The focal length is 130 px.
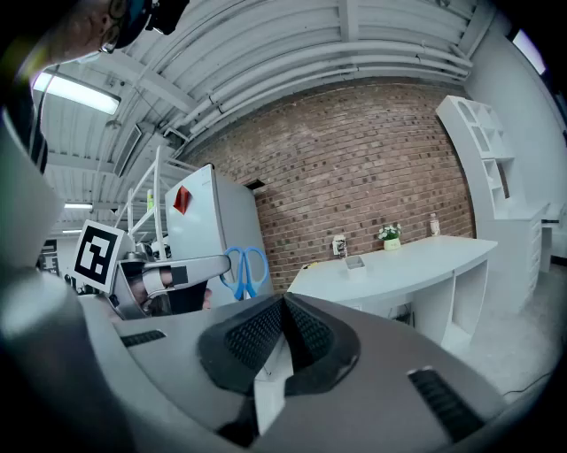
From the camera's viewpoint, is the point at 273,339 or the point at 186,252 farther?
the point at 186,252

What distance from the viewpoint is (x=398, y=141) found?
0.84m

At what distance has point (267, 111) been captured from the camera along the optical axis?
119.4 centimetres

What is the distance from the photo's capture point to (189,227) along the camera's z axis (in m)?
0.71

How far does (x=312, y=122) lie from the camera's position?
106.1 cm

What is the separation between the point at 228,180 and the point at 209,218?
1.014ft

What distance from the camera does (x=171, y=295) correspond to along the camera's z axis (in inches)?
5.39

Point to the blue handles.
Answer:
[244,270]

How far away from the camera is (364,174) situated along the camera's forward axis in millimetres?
957

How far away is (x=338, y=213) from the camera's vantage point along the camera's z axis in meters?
1.03

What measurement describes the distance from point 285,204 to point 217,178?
0.61 metres

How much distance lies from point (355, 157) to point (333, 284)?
99.9 centimetres

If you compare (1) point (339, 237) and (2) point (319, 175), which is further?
(2) point (319, 175)

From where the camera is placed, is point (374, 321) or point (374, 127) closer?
point (374, 321)

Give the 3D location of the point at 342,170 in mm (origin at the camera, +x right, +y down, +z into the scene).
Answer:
(481, -471, 1010)

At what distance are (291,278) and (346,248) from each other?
55.2 centimetres

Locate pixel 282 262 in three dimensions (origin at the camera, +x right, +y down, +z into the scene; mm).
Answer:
(-19, 319, 1187)

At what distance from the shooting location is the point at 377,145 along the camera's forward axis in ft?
2.96
